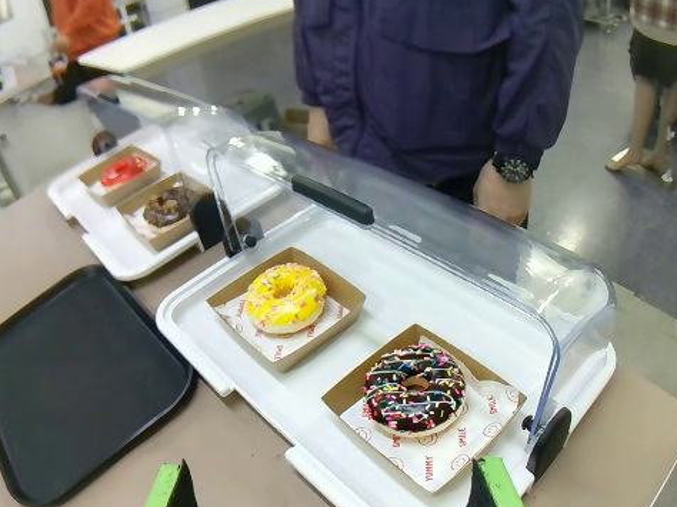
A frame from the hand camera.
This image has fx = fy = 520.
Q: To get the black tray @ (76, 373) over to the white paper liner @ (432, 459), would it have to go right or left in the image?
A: Right
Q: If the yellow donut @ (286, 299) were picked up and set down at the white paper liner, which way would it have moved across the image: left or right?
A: Right
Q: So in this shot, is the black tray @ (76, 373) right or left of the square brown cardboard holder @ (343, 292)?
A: Left
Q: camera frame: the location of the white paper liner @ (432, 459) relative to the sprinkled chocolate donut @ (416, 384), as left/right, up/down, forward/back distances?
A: 0.5 inches to the right, 2.4 inches down and 1.1 inches back
